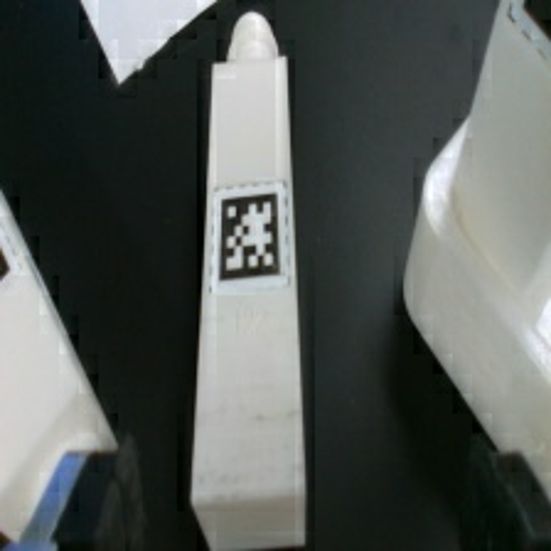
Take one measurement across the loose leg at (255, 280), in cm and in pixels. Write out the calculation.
Real size ≈ 2.9 cm
Edge pixels: (201, 279), (295, 282)
Apparent size = √((295 − 201)² + (282 − 279)²) = 94 px
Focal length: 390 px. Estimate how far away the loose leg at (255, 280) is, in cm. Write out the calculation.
Depth = focal length × real size ÷ apparent size = 390 × 2.9 ÷ 94 = 12.0 cm
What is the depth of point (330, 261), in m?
0.161
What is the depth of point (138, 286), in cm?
16.1
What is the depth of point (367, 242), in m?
0.163
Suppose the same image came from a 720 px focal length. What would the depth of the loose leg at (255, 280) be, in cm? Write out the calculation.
Depth = focal length × real size ÷ apparent size = 720 × 2.9 ÷ 94 = 22.2 cm
